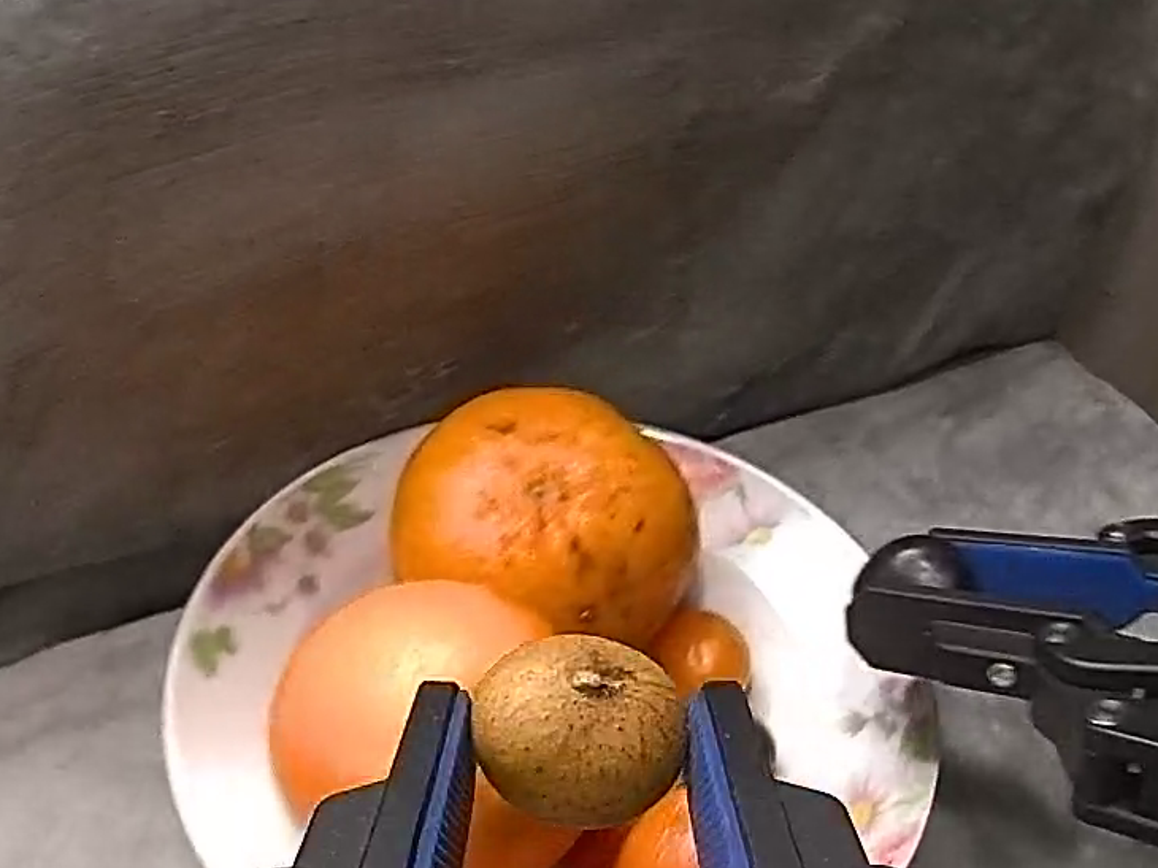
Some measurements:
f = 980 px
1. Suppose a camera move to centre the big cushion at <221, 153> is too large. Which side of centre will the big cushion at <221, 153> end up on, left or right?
Right.
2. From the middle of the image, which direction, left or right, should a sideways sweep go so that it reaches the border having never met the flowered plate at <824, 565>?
Left.
